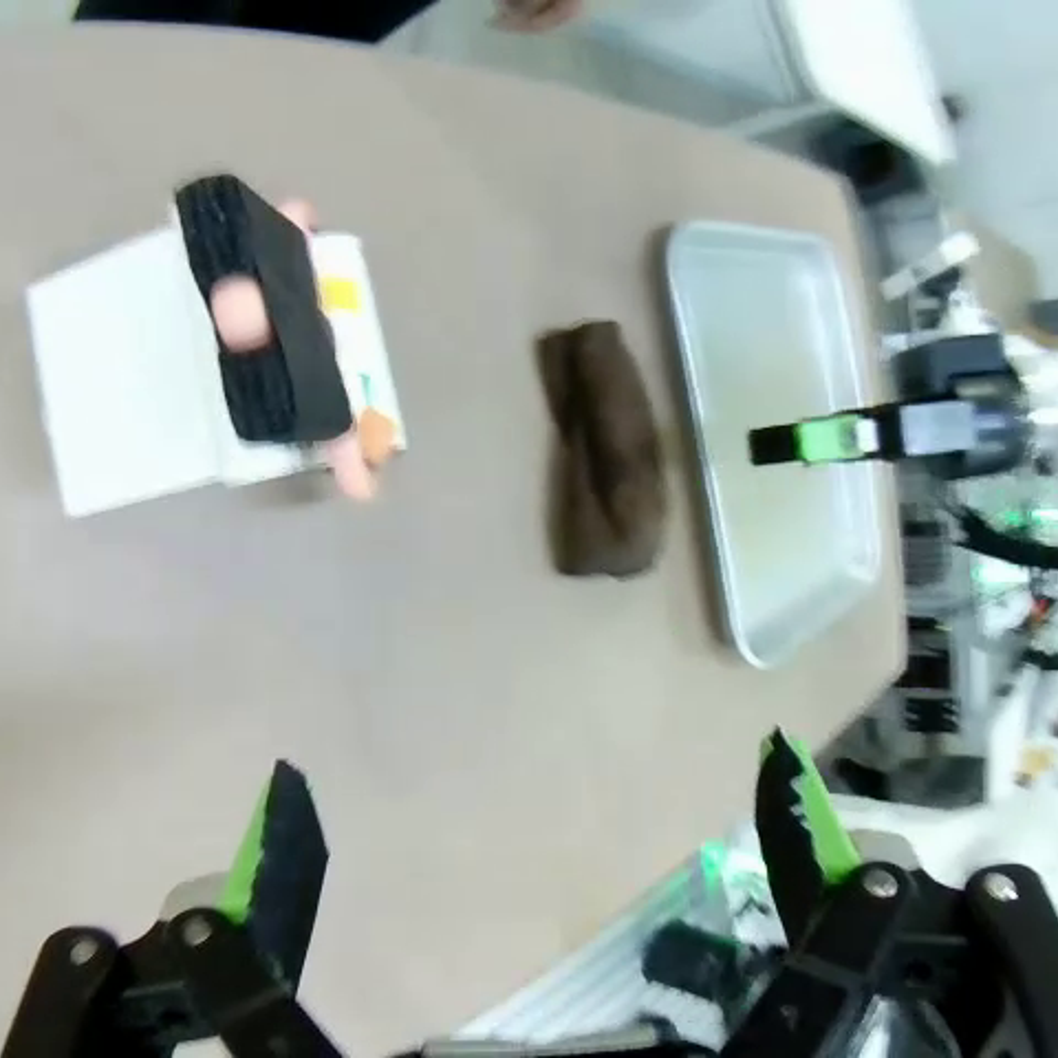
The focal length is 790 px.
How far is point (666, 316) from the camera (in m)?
0.582
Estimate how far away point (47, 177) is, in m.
0.292
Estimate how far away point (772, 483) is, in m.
0.683
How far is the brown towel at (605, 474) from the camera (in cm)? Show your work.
Actual span: about 16.0 cm
Endpoints: (594, 322), (613, 573)
Apparent span = sqrt((613 - 594)^2 + (573 - 322)^2) = 252 px
Depth = focal length * actual span / apparent span = 790 * 16.0 / 252 = 50.2 cm
